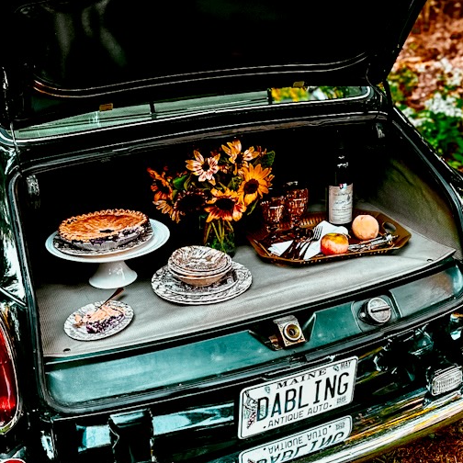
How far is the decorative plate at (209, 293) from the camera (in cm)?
231.5
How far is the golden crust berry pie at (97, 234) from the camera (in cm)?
242.0
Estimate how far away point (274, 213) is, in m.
2.834
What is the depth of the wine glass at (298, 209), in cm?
291.0
